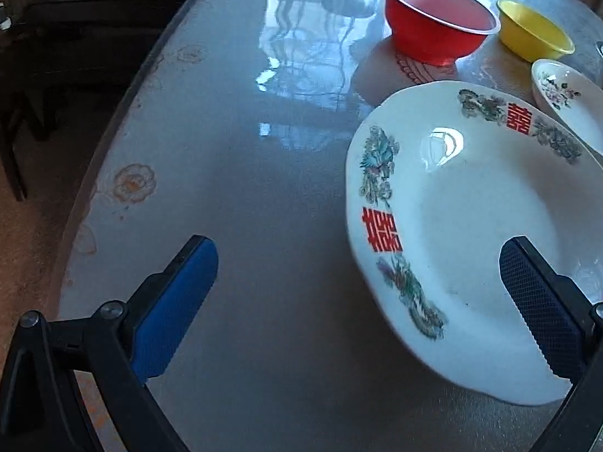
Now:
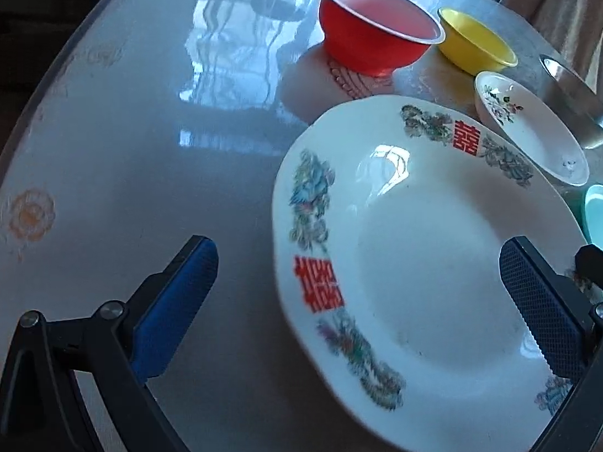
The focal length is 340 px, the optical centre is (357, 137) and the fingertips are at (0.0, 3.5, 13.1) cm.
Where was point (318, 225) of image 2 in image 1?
[383, 185]
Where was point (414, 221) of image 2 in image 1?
[469, 190]
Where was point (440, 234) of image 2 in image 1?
[492, 204]
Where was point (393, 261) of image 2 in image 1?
[449, 223]
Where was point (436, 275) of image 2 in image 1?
[486, 238]
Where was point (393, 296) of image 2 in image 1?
[448, 254]
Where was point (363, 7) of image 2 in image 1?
[424, 4]
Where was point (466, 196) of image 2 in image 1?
[518, 171]
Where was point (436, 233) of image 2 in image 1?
[489, 202]
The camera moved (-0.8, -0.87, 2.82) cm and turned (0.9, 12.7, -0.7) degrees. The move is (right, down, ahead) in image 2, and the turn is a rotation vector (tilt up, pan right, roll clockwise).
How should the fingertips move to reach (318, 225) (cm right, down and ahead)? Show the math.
In image 1: (383, 185)
Lens distortion: small
Corrected for the turn = (383, 185) rotated by (-0.9, -12.7, 0.7) degrees = (307, 191)
Disparity in y = 191 - 225 = -34 px
Pixels from centre = 191 - 137 = 54 px
Depth = (focal length * move down - pixels from centre * move ahead) / disparity = (340 * (-0.87) - 54 * 2.82) / (-34) = (-295.8 - 152.28) / (-34) = -448.08 / (-34) = 13.2 cm
Right of the camera = (x - centre x) * depth / focal length = (318 - 357) * 13.2 / 340 = -1.5 cm
Down from the camera = (y - centre y) * depth / focal length = (225 - 137) * 13.2 / 340 = 3.4 cm
Offset = (right, down, depth) - fingertips = (-1.5, 3.4, 13.2) - (0.0, 3.5, 13.1) = (-1.5, -0.1, 0.1) cm
Is that point where the fingertips would close? yes
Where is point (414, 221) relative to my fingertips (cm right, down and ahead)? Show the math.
In image 1: (469, 190)
Lens distortion: small
Corrected for the turn = (469, 190) rotated by (-0.9, -12.7, 0.7) degrees = (389, 194)
Disparity in y = 194 - 221 = -27 px
Pixels from centre = 194 - 137 = 57 px
Depth = (focal length * move down - pixels from centre * move ahead) / disparity = (340 * (-0.87) - 57 * 2.82) / (-27) = (-295.8 - 160.74) / (-27) = -456.54 / (-27) = 16.9 cm
Right of the camera = (x - centre x) * depth / focal length = (414 - 357) * 16.9 / 340 = 2.8 cm
Down from the camera = (y - centre y) * depth / focal length = (221 - 137) * 16.9 / 340 = 4.2 cm
Offset = (right, down, depth) - fingertips = (2.8, 4.2, 16.9) - (0.0, 3.5, 13.1) = (2.8, 0.7, 3.8) cm
Is that point where the fingertips would close? no
